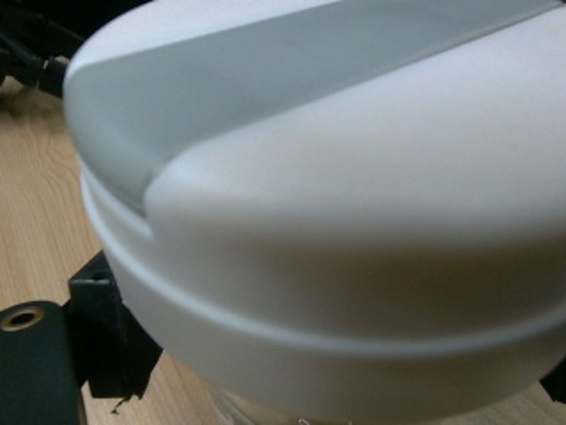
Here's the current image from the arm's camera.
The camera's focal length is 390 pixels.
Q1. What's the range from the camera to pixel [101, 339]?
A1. ~7.5cm

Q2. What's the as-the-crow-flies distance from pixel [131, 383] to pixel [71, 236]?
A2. ~15.1cm

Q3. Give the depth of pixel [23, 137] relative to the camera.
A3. ~28.5cm

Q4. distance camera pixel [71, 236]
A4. ~20.3cm

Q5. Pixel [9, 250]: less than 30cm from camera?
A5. yes

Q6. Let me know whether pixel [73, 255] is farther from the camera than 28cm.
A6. no

